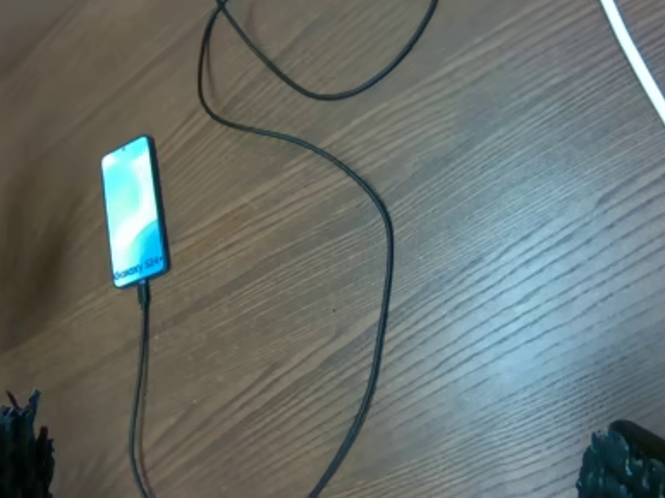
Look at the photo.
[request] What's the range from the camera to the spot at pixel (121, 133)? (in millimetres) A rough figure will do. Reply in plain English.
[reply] Seen from the camera, the spot at pixel (121, 133) lies at a depth of 637 mm.
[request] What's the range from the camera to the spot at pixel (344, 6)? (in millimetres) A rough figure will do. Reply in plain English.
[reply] Seen from the camera, the spot at pixel (344, 6) lies at a depth of 526 mm.
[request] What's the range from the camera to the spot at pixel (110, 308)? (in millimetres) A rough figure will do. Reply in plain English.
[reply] Seen from the camera, the spot at pixel (110, 308) lies at a depth of 604 mm.
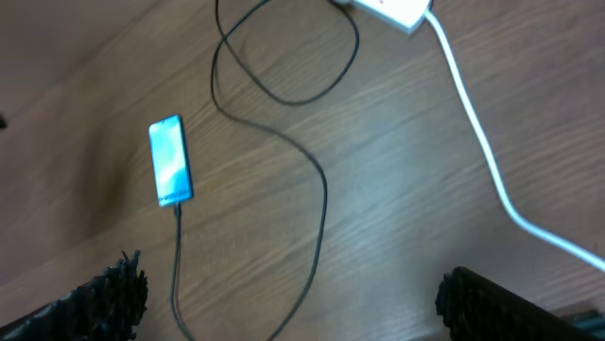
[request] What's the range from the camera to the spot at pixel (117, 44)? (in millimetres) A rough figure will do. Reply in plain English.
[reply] Seen from the camera, the spot at pixel (117, 44) lies at a depth of 646 mm.
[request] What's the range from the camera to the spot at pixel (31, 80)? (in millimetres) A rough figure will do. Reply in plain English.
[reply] Seen from the camera, the spot at pixel (31, 80) lies at a depth of 675 mm.
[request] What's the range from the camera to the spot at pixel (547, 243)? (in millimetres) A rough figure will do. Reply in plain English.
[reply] Seen from the camera, the spot at pixel (547, 243) lies at a depth of 363 mm.
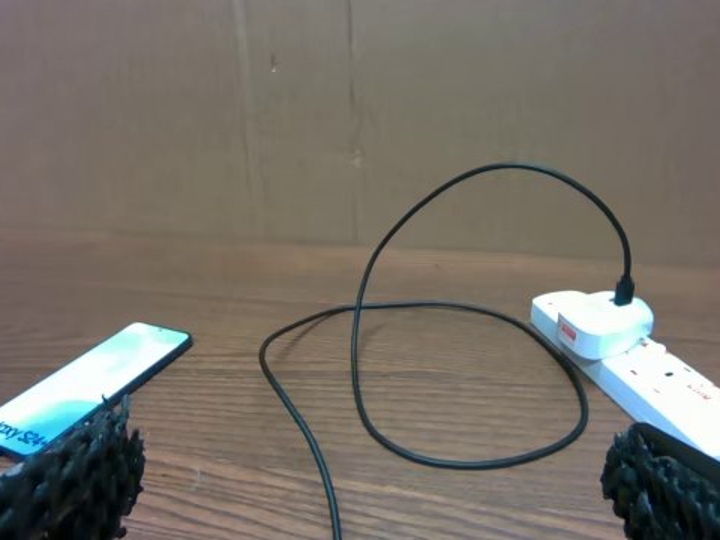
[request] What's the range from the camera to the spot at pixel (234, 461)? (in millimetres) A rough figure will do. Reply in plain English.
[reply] Seen from the camera, the spot at pixel (234, 461) lies at a depth of 332 mm.
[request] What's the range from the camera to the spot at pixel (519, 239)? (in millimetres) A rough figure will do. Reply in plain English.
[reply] Seen from the camera, the spot at pixel (519, 239) lies at a depth of 602 mm.
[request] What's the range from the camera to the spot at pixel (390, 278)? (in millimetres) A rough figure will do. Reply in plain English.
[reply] Seen from the camera, the spot at pixel (390, 278) lies at a depth of 566 mm.
